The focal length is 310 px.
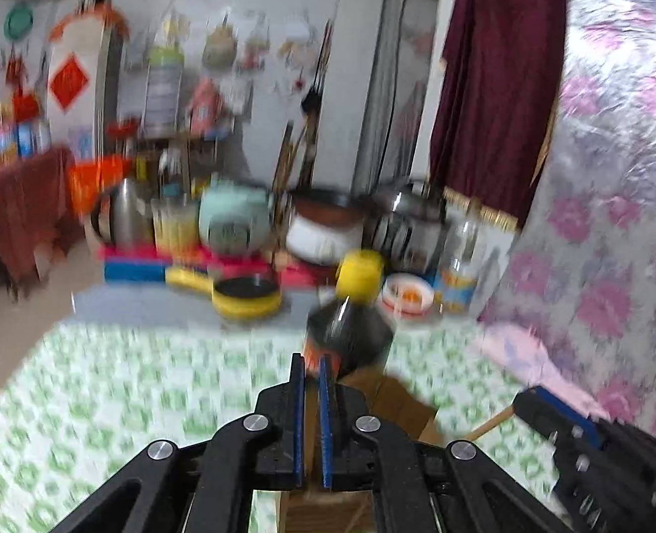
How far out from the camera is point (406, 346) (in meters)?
0.575

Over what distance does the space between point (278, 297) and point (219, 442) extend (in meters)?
0.585

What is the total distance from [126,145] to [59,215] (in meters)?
0.701

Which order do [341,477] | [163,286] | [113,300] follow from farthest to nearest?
[163,286] > [113,300] > [341,477]

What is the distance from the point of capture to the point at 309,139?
6.874 ft

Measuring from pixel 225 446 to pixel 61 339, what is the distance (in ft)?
1.996

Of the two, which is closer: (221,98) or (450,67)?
(450,67)

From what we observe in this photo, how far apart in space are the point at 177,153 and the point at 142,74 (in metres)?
0.863

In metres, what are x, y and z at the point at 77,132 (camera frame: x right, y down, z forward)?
(-1.759, -1.003, 1.491)

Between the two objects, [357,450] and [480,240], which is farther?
[480,240]

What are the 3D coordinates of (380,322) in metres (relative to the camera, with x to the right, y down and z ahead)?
(0.043, 0.044, 0.242)

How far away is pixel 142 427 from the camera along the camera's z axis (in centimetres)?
30.9

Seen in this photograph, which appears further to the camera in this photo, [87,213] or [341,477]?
[87,213]

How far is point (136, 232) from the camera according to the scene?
804 millimetres

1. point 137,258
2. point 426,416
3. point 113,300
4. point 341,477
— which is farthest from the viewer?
point 137,258

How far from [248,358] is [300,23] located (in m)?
2.264

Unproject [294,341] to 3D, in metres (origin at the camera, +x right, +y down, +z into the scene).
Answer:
(-0.061, 0.138, 0.551)

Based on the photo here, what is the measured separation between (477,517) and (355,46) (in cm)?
230.1

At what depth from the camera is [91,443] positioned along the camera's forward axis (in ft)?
0.839

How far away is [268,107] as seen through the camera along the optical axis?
2.016 meters

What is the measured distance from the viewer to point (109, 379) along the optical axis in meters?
0.368

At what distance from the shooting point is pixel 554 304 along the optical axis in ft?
1.703

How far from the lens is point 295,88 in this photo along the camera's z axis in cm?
196.6
